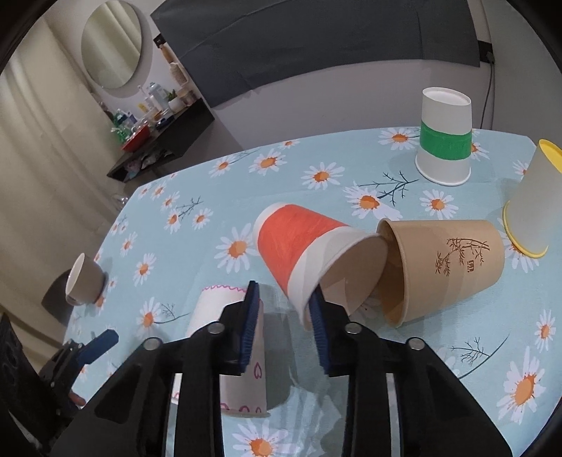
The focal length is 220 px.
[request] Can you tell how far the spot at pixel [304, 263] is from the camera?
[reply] Approximately 11.7cm.
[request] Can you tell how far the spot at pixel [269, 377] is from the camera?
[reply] Approximately 14.4cm.
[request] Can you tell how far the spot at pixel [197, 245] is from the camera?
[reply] Approximately 27.0cm.
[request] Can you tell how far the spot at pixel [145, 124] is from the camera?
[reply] Approximately 78.8cm.
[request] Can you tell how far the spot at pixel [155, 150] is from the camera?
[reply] Approximately 83.4cm.
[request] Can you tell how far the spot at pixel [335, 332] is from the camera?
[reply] Approximately 7.7cm.
